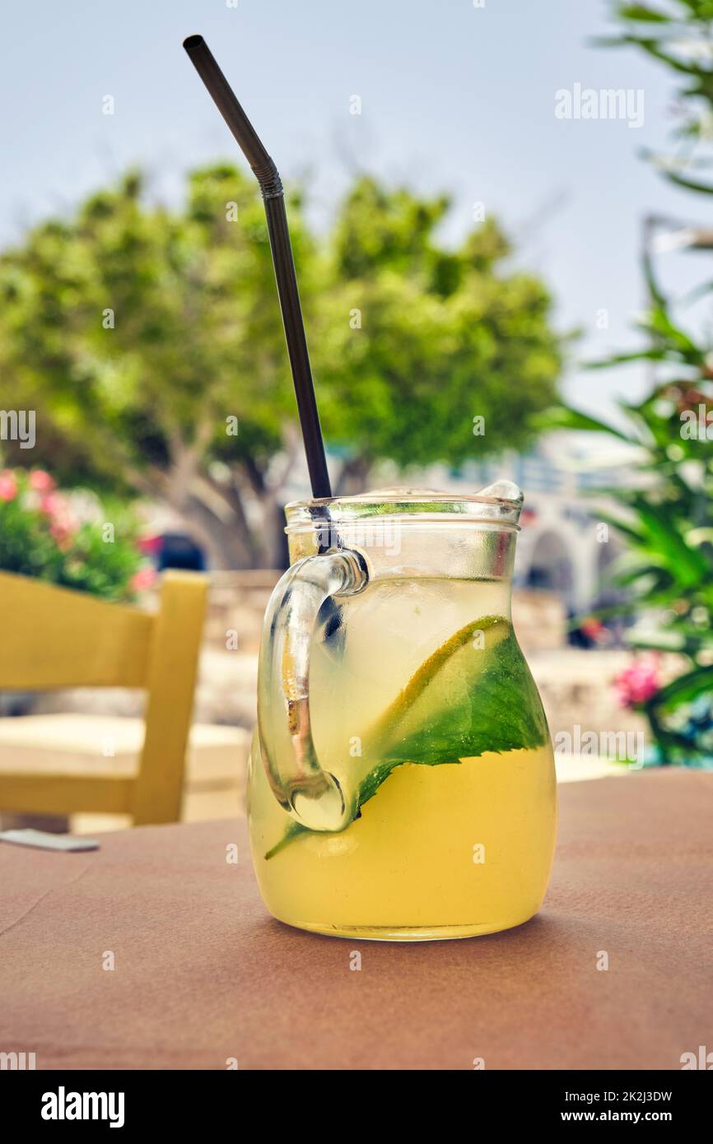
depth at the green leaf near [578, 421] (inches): 70
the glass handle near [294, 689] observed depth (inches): 18
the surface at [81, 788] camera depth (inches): 41
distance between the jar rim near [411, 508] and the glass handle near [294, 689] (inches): 3
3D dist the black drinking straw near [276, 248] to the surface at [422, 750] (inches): 6
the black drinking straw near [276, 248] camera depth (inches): 20
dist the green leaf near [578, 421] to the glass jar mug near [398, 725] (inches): 52
